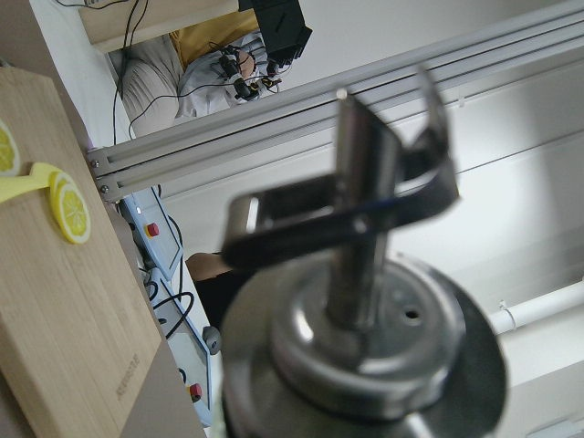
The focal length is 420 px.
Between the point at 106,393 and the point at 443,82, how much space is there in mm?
525

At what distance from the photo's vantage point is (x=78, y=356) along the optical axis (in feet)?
1.122

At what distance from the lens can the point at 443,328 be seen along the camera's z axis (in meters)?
0.145

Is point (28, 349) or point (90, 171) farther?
point (90, 171)

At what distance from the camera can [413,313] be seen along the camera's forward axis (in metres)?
0.152

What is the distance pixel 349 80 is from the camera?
21.48 inches

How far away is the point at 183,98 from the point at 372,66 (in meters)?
1.117

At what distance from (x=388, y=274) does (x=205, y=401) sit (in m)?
0.859

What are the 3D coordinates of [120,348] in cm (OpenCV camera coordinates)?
(-17.0, 12.9, 41.7)

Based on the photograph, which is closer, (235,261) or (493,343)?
(235,261)

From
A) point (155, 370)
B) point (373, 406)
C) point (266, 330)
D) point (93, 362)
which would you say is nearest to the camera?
point (373, 406)

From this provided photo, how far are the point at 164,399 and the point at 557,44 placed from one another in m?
0.682

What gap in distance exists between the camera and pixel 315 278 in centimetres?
16.0

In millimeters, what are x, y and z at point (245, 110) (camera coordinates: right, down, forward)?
(-61, -136, 538)

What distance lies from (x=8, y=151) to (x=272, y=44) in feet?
3.008

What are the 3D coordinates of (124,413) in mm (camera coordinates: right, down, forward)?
(-153, 178, 382)

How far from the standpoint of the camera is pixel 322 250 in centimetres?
12.7

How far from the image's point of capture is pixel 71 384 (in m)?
0.320

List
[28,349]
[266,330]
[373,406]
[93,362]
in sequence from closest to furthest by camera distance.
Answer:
1. [373,406]
2. [266,330]
3. [28,349]
4. [93,362]

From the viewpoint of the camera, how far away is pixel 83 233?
1.338 feet

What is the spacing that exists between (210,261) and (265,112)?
1139 millimetres

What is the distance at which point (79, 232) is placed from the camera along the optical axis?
1.310ft

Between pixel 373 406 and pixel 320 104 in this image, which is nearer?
pixel 373 406
